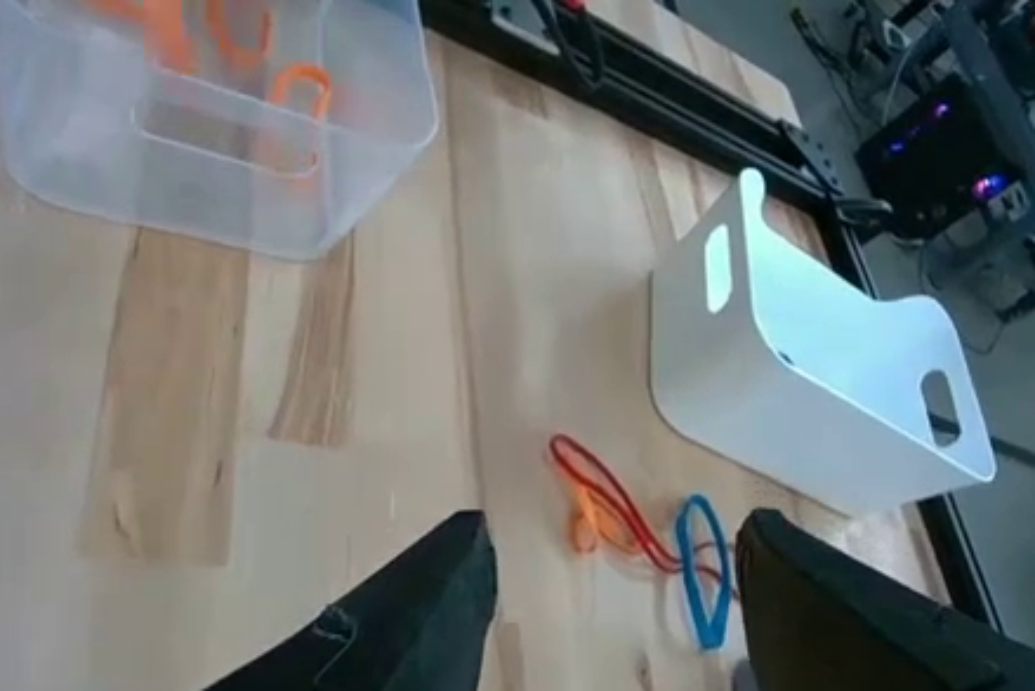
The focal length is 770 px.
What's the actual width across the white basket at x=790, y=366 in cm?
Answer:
~21.2 centimeters
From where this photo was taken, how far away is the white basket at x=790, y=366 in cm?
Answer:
~35.1 centimeters
